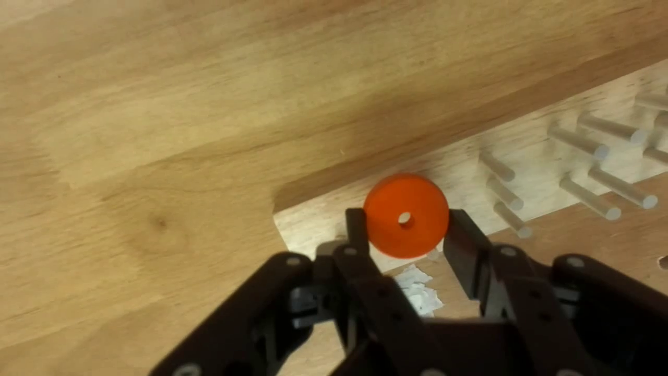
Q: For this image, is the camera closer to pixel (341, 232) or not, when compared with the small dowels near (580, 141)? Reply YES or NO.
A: NO
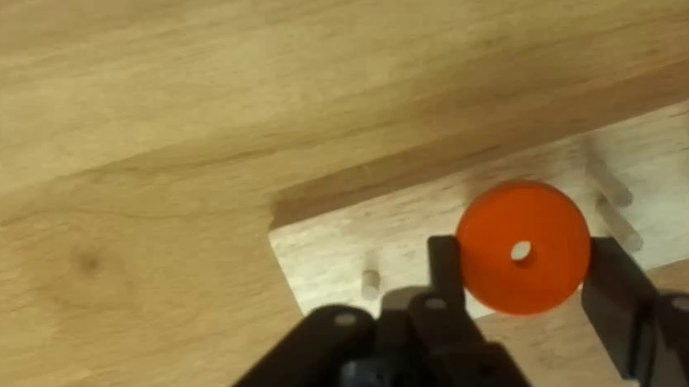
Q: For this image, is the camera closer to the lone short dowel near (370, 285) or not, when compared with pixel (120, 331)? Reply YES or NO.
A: YES
